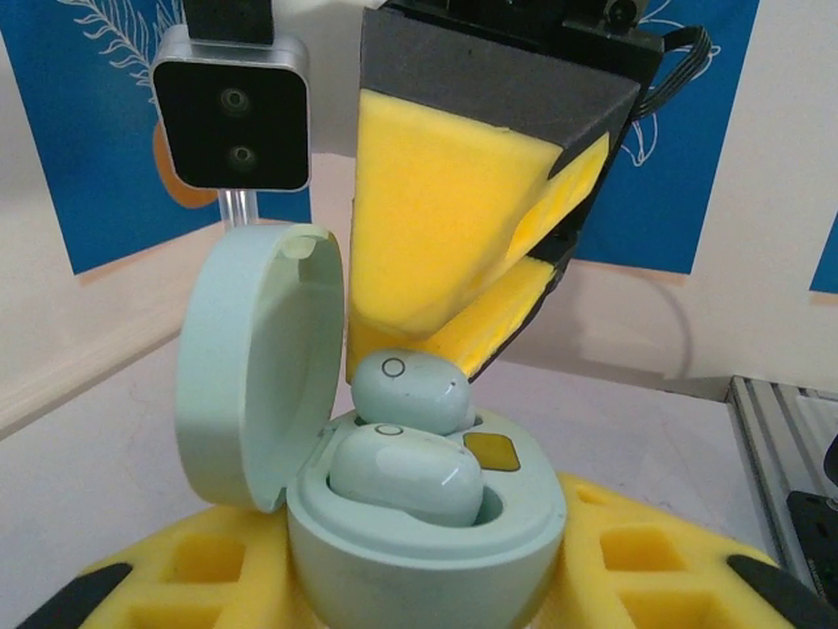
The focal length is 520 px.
Which image half, right or left, should the arm drop a lid in so it is on the other side from the part of the mint charging case @ column 283, row 337?
(1) left
(2) right
2
If you ran np.flipud on the photo, which side would the mint charging case @ column 283, row 337 appear on, left or right?
(1) right
(2) left
2
